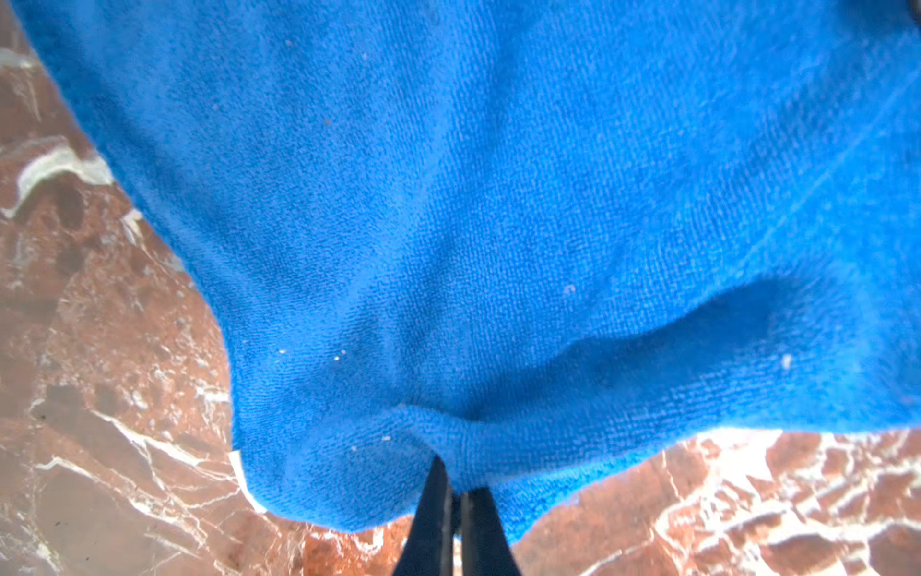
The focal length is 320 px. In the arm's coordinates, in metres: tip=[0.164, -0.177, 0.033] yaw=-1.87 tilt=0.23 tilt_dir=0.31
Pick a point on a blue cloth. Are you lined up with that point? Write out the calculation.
Blue cloth: pixel (545, 236)
Spot straight below the gripper: (460, 442)
Gap right in the image ~ 0.023 m
Gap up in the image ~ 0.062 m
Image right, in the arm's axes = (cos(yaw), sin(yaw)) = (cos(-1.87), sin(-1.87)) = (-0.295, -0.956)
Image up, in the arm's axes = (-sin(yaw), cos(yaw)) = (0.956, -0.295)
Move = gap right * image right + gap up * image up = 0.023 * (-0.295, -0.956) + 0.062 * (0.956, -0.295) = (0.052, -0.040) m
New position = tip + move = (0.164, -0.177) + (0.052, -0.040) = (0.216, -0.217) m
Distance to move = sqrt(0.052**2 + (-0.040)**2) = 0.066 m
Lined up (within 0.02 m)? 0.066 >= 0.02, so no
